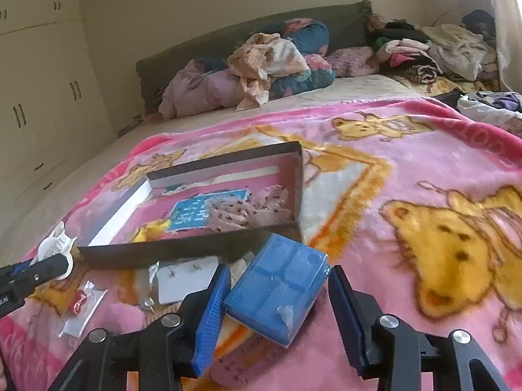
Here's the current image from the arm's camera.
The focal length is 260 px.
The blue plastic box is roughly 3.2 centimetres across.
